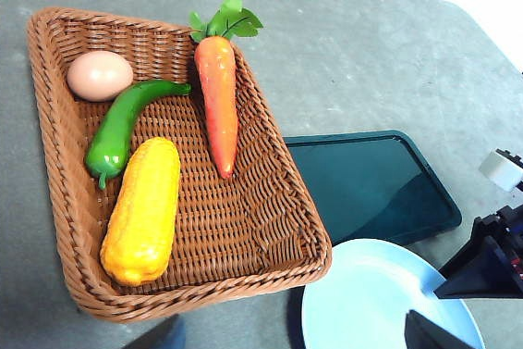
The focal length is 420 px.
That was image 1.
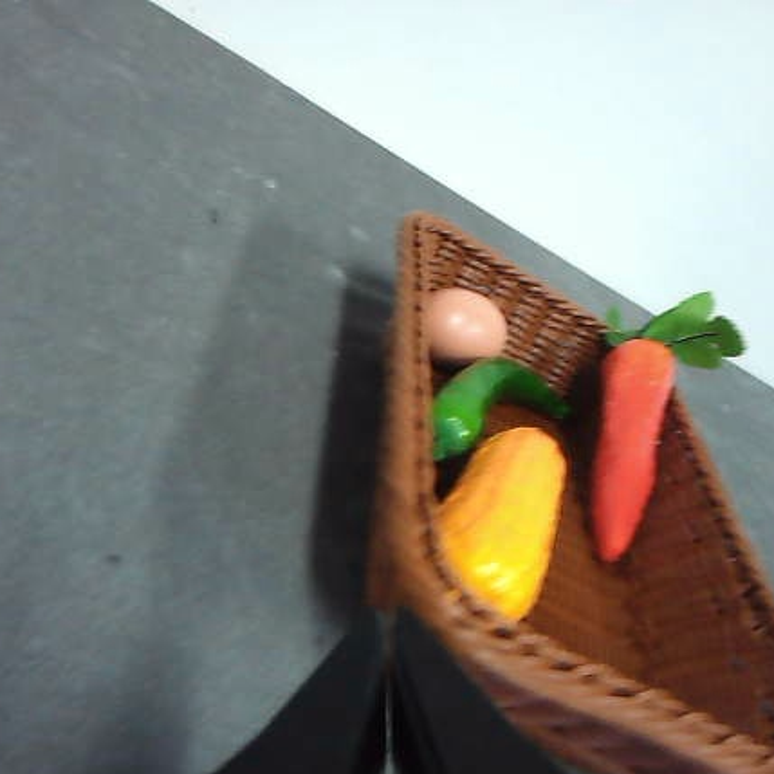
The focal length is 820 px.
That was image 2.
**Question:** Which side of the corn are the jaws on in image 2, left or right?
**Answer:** left

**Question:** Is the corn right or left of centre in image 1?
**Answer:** left

